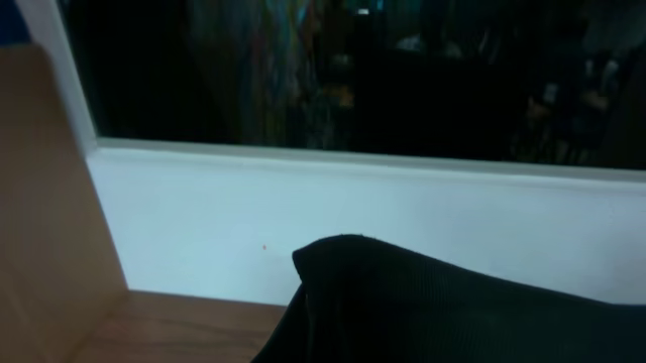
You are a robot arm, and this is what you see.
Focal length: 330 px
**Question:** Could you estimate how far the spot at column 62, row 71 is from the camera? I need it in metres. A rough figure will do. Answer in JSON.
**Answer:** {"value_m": 0.58}

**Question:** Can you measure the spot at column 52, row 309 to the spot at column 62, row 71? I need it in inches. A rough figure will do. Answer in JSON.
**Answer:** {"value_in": 17}

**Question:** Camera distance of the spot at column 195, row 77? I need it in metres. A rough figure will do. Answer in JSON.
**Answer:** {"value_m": 0.59}

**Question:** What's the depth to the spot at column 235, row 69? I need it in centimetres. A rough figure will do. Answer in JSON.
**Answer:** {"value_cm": 58}

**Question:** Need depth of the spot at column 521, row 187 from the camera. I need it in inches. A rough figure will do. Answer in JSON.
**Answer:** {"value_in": 23}

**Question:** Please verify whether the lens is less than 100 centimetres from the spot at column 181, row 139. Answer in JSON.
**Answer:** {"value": true}

